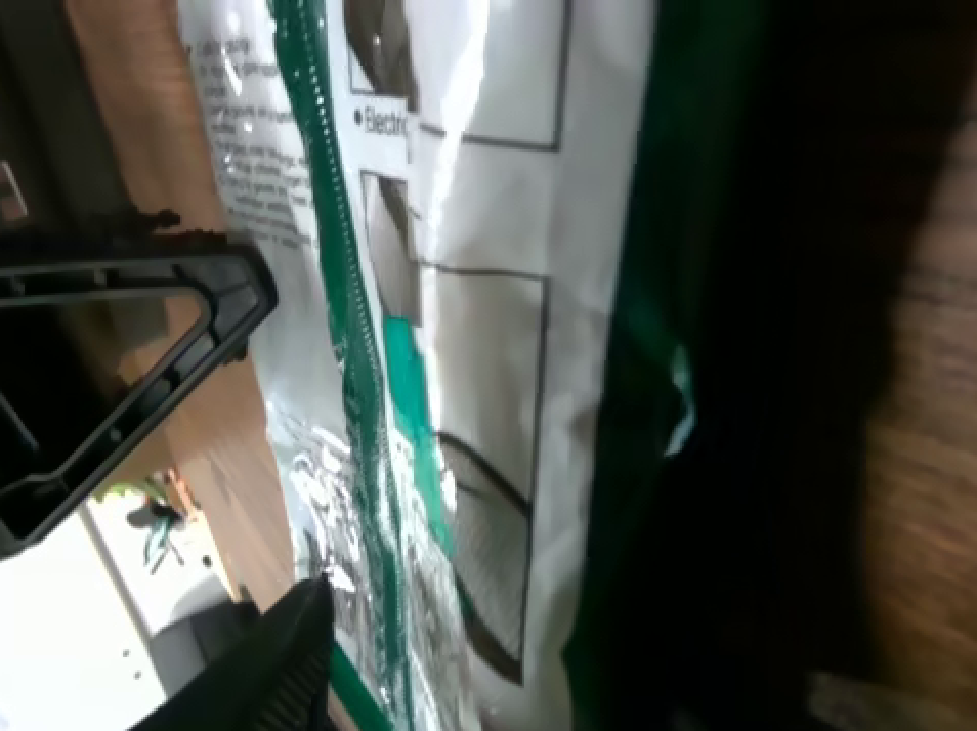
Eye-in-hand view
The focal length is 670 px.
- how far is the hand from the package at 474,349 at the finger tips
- 5.1cm
